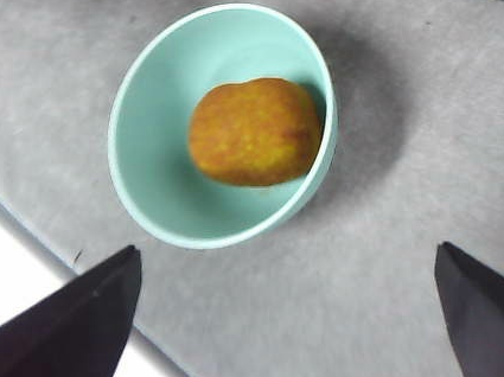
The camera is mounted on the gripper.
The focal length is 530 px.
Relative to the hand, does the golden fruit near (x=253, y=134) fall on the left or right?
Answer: left
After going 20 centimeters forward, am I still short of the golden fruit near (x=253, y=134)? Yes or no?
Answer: no
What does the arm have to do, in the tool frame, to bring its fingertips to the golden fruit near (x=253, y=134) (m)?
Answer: left by 0.017 meters, down by 0.021 meters and forward by 0.135 meters
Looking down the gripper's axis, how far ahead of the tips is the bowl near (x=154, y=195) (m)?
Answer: 0.146 meters
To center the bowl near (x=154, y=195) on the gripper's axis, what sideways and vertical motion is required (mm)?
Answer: left by 71 millimeters and down by 59 millimeters
